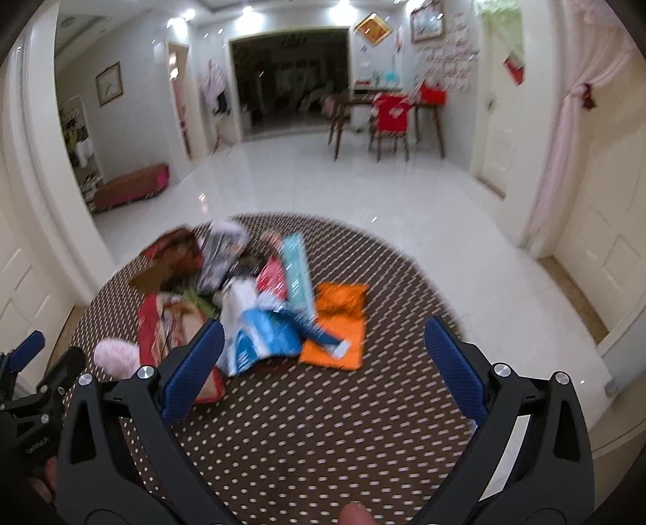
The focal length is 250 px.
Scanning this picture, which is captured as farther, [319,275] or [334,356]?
[319,275]

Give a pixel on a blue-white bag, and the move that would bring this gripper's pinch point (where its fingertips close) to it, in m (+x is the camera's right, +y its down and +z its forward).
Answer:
(263, 335), offset (-0.061, 0.049, 0.104)

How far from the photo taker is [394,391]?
0.204 metres

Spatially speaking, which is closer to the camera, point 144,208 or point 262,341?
point 262,341

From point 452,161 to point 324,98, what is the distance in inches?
136.77

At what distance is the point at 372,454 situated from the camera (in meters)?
0.156

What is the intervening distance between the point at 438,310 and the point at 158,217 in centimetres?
265.5

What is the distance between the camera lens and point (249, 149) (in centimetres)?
380.3

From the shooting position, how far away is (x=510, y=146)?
1791mm

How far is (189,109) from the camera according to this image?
3.283 metres

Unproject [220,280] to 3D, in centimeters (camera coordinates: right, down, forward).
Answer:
(-13.6, 3.9, 30.6)

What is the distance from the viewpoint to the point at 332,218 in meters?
1.834

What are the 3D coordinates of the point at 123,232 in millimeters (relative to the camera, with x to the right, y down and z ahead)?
(-2127, -189, 2025)

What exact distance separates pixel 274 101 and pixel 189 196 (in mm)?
3589

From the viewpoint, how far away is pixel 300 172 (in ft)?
8.761

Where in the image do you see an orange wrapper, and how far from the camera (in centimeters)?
(339, 323), 26.4 centimeters

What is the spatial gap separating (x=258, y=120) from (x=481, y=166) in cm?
467.4

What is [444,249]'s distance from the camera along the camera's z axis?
1.475m
